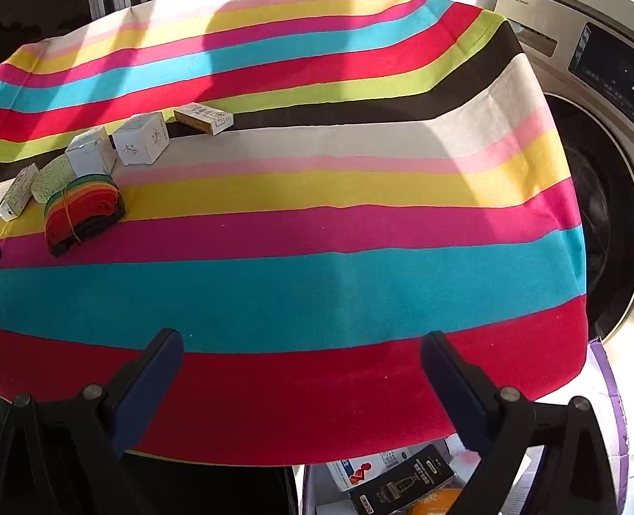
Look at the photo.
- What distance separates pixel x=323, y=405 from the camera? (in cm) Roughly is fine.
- ~13 cm
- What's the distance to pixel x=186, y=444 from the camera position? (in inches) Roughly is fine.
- ~5 in
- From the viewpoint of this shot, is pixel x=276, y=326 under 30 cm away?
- yes
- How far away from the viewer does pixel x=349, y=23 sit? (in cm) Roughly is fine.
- ~35 cm
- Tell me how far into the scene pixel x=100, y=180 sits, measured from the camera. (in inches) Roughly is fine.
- ~7 in
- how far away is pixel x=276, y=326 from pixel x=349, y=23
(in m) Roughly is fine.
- ~0.46 m
